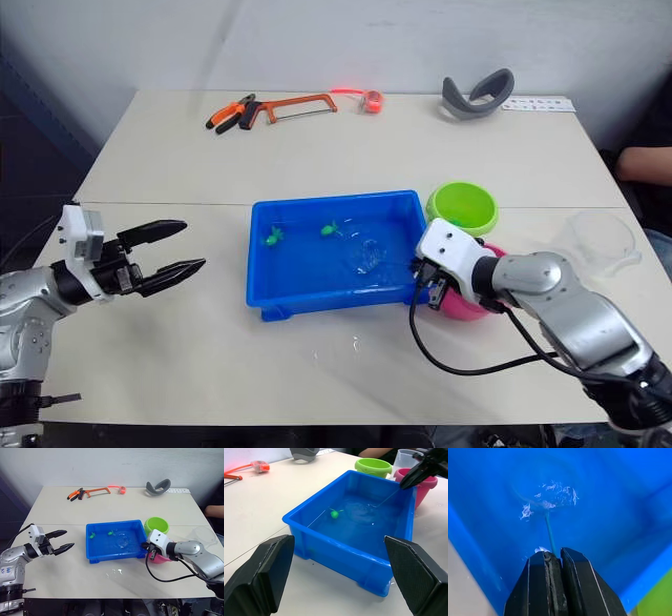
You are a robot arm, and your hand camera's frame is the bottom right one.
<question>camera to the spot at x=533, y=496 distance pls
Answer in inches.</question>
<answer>around 7.3 inches</answer>
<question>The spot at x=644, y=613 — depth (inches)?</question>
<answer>around 8.0 inches</answer>
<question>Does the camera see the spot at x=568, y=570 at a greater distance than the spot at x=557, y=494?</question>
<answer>no</answer>
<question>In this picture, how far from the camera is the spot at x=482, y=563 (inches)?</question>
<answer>around 3.7 inches</answer>
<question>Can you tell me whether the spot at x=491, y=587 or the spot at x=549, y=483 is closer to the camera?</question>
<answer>the spot at x=491, y=587</answer>
